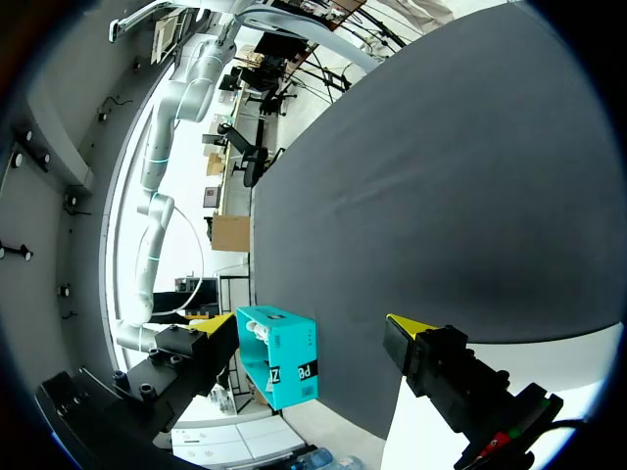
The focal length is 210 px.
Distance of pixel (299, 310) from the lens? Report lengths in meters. 0.677
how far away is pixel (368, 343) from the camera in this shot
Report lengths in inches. 16.3
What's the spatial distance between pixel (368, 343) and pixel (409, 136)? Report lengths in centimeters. 45.4
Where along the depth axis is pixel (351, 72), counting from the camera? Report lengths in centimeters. 157.5
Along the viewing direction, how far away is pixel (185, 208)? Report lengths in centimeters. 293.3
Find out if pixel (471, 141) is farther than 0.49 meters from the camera no
